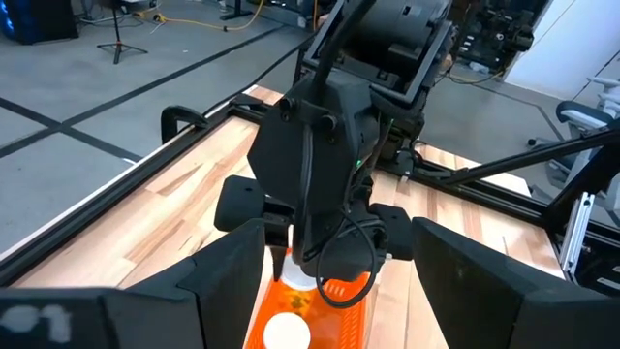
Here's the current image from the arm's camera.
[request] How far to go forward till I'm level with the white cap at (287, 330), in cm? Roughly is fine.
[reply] ~14 centimeters.
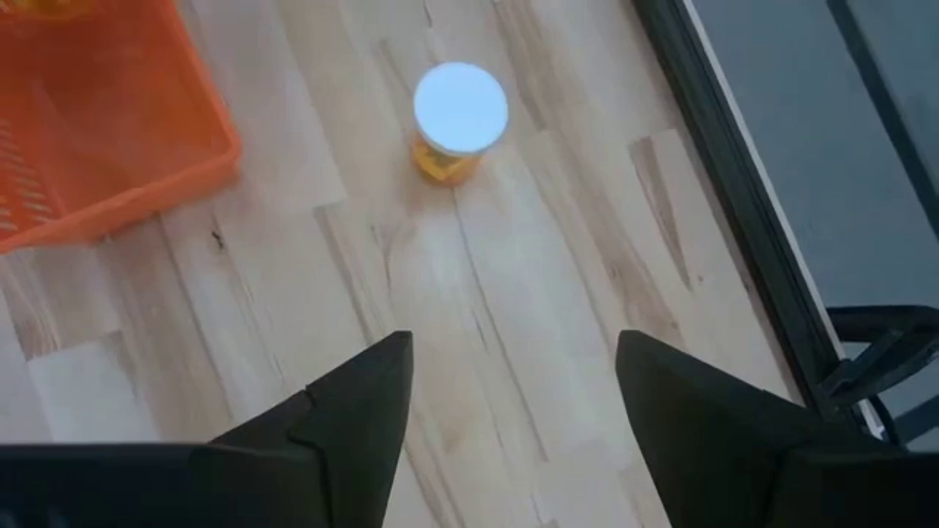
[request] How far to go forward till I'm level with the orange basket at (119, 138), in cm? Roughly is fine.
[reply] ~17 centimeters.
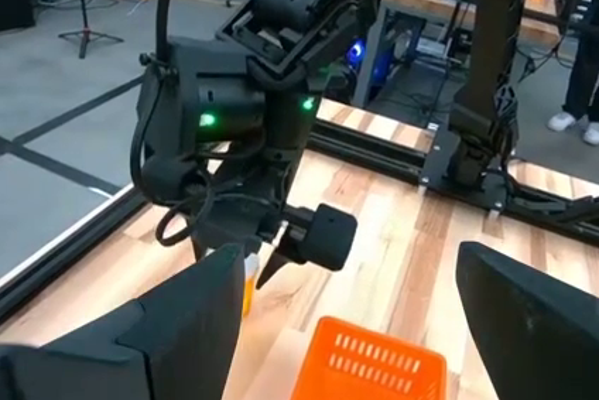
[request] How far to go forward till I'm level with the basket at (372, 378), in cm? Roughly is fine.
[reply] ~23 centimeters.
